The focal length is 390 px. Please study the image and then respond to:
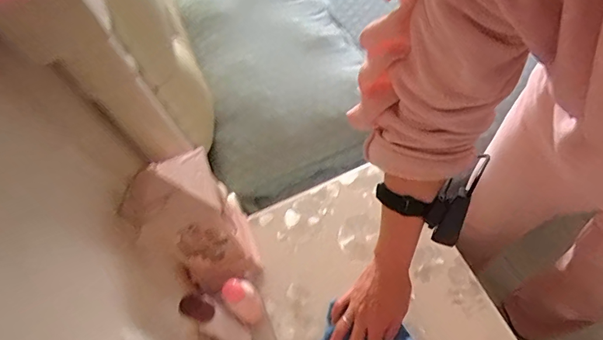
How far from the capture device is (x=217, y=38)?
0.94 m

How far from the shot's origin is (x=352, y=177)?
71.0cm

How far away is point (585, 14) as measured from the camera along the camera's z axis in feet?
0.72

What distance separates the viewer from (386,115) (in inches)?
17.01

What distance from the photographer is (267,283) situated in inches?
24.79

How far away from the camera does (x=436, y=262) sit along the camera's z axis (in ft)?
2.00

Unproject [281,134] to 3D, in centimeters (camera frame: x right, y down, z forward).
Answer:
(-3.9, -7.2, 80.0)

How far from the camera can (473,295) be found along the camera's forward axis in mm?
575

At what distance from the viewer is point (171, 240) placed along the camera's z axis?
520 mm

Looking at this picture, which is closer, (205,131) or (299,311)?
(299,311)

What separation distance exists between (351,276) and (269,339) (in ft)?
0.51

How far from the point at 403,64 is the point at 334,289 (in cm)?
38.4

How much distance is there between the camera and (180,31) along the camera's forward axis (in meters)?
0.76

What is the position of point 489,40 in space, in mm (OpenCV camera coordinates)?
(138, -95, 278)

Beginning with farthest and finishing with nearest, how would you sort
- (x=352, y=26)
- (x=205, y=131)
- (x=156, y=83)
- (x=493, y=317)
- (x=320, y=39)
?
(x=352, y=26) → (x=320, y=39) → (x=205, y=131) → (x=156, y=83) → (x=493, y=317)

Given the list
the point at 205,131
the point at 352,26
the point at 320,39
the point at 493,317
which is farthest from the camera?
the point at 352,26

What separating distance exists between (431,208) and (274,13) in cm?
72.9

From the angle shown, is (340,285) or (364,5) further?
(364,5)

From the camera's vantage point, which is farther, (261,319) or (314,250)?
(314,250)

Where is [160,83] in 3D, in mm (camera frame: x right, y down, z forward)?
(-220, -137, 635)

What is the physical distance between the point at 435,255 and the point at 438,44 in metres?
0.39

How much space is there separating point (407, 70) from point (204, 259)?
387 mm

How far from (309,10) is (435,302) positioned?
758 millimetres
